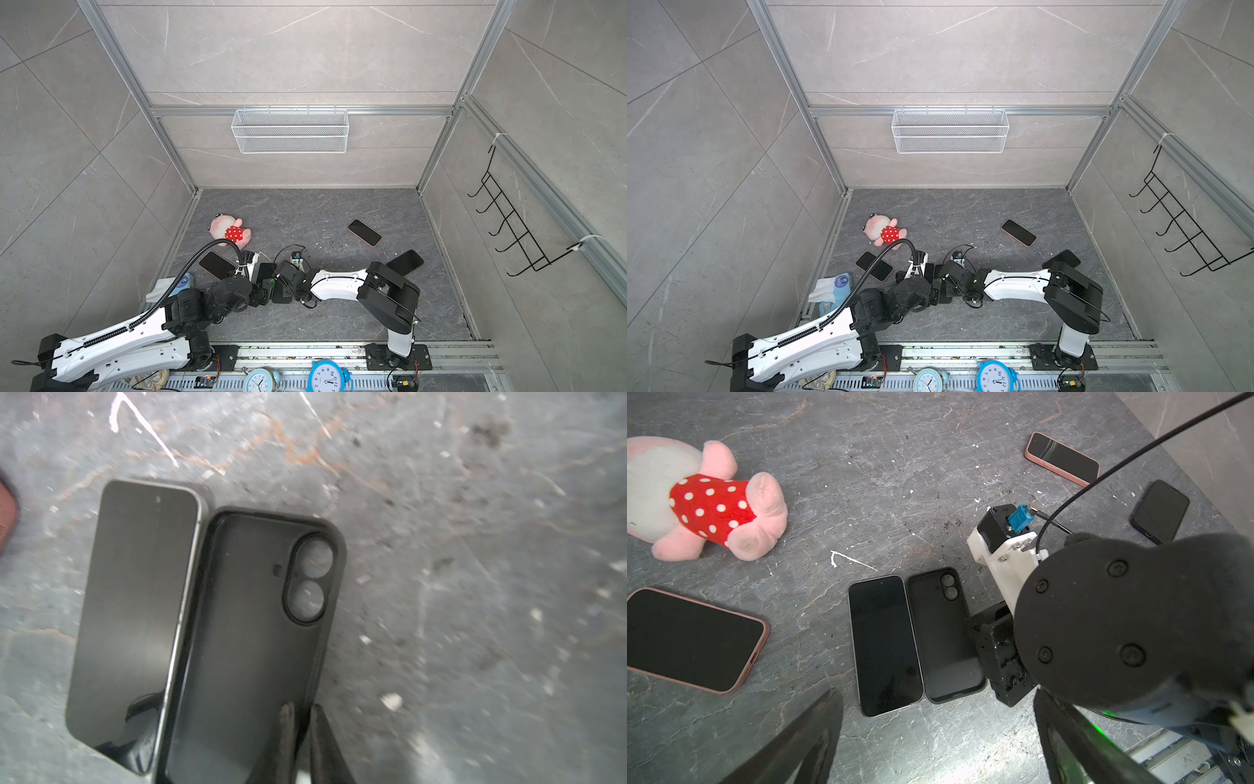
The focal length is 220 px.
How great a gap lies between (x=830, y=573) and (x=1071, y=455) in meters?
0.497

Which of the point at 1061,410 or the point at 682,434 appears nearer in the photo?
the point at 682,434

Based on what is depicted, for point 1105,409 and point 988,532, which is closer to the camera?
point 988,532

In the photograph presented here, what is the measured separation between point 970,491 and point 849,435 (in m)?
0.237

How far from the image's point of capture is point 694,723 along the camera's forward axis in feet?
0.710

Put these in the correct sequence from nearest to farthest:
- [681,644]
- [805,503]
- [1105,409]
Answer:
[681,644] → [805,503] → [1105,409]

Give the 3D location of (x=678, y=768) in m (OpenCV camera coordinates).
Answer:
(-0.242, 0.164, 0.203)

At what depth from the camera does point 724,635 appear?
0.789 ft

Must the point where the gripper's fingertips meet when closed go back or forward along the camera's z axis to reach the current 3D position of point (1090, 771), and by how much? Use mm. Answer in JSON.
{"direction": "back", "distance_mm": 35}

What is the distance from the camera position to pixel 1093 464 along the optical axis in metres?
0.446

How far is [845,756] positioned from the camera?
22.3 centimetres

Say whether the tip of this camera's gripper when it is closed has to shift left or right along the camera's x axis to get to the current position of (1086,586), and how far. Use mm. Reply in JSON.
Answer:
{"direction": "right", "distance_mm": 50}

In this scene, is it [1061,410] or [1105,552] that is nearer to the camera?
[1105,552]

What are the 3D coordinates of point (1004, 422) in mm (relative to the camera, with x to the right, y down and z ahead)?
(139, -315, 472)

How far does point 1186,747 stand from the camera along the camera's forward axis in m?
0.271

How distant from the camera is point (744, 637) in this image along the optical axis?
242 millimetres

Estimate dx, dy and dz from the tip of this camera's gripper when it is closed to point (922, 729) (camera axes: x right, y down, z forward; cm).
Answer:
(-1.9, 10.4, 14.6)

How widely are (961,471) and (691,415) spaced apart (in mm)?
455

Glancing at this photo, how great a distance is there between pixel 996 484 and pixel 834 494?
27.6 cm

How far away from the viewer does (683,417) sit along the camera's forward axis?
14.04 inches

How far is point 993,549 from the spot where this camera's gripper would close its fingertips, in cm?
12.5

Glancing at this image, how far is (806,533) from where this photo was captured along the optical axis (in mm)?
310

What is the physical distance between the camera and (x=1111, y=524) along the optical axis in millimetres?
403

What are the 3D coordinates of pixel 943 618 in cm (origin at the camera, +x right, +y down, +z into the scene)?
(0.4, 4.8, 29.0)

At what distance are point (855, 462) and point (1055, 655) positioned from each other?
1.334 feet

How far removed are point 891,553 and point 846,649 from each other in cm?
13.3

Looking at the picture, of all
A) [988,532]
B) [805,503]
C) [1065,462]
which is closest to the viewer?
[988,532]
